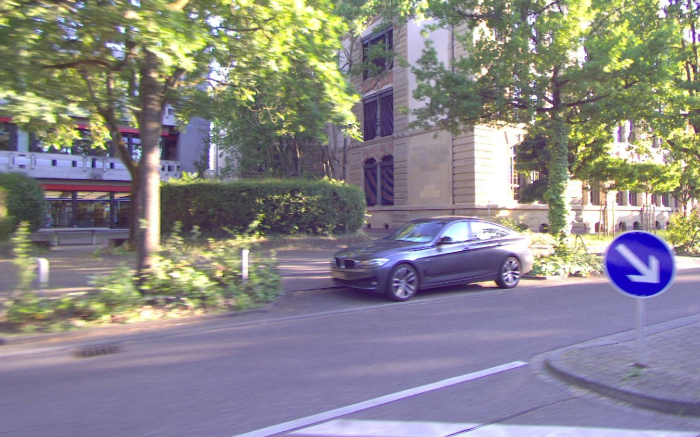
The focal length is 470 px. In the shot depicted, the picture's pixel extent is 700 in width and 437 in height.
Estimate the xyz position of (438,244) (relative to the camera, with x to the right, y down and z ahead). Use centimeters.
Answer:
(173, 48, 925)

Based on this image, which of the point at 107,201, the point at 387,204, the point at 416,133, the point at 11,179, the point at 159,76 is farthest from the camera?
the point at 107,201

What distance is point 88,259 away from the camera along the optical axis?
13.4 meters

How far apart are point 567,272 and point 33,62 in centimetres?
1181

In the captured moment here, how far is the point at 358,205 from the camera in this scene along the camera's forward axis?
69.0 ft

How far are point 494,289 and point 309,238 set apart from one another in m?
9.75

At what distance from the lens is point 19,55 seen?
274 inches

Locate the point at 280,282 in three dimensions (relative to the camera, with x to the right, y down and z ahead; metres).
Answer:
(-1.41, 1.26, 9.79)

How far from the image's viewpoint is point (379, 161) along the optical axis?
34.7 meters

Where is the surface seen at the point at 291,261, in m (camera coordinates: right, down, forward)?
(-1.65, 1.15, 13.48)

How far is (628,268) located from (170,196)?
55.2 feet

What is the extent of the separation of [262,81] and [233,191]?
30.0 feet

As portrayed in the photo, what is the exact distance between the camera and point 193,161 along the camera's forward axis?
1529 inches

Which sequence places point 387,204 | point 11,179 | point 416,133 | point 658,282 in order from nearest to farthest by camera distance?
point 658,282
point 11,179
point 416,133
point 387,204

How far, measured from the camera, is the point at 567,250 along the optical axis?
41.6ft

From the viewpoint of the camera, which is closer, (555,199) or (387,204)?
(555,199)

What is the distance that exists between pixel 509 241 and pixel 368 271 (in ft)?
11.7

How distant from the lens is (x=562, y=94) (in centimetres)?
1424

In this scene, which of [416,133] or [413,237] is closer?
[413,237]

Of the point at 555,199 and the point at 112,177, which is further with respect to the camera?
the point at 112,177

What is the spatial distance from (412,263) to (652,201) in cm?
4109

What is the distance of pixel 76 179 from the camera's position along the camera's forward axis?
34.2m

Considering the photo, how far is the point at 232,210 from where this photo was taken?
17589 mm
